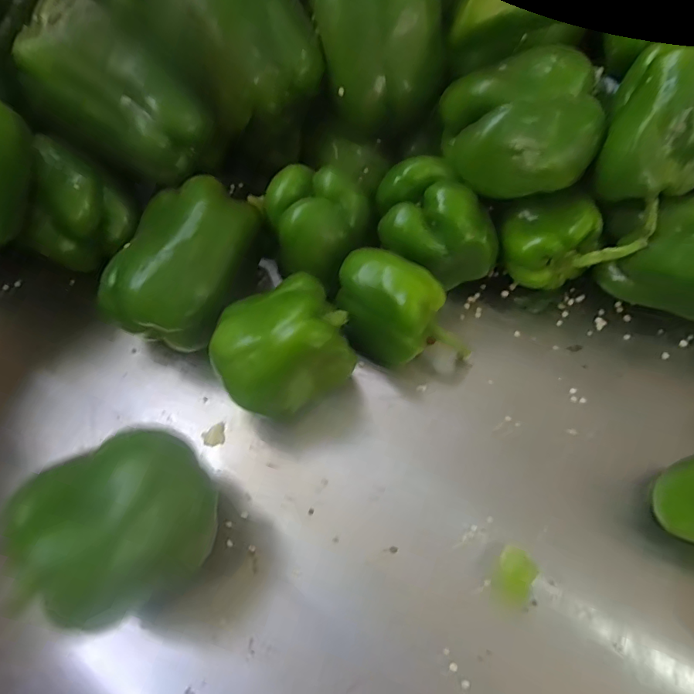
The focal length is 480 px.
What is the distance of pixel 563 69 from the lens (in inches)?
12.27

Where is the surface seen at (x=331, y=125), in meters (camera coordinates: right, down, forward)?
(-0.012, -0.174, 0.379)

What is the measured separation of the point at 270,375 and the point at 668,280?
0.282 metres

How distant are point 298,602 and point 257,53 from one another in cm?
35.5

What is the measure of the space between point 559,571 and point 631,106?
0.295m

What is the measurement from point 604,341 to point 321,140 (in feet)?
0.905

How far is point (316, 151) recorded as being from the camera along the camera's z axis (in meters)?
0.406

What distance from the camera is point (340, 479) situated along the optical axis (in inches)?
12.98

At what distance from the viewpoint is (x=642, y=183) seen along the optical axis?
316 mm

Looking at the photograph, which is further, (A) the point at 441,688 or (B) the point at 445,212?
(B) the point at 445,212

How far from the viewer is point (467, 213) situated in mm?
338

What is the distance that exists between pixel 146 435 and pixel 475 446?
0.212m

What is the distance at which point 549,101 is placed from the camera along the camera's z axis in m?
0.309

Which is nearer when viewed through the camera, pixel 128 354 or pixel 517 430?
pixel 517 430

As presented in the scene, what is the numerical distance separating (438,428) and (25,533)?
0.247 meters

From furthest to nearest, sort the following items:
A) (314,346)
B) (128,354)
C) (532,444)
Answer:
(128,354)
(532,444)
(314,346)

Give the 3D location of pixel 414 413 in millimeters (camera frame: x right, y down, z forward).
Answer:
(49, 47, 347)

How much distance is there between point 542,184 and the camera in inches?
13.05

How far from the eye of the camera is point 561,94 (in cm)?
31.0

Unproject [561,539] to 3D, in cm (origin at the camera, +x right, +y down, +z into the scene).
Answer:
(13.7, 12.3, 30.9)

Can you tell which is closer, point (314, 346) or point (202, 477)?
point (202, 477)

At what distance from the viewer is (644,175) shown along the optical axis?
1.023ft

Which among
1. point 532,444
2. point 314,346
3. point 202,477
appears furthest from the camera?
point 532,444
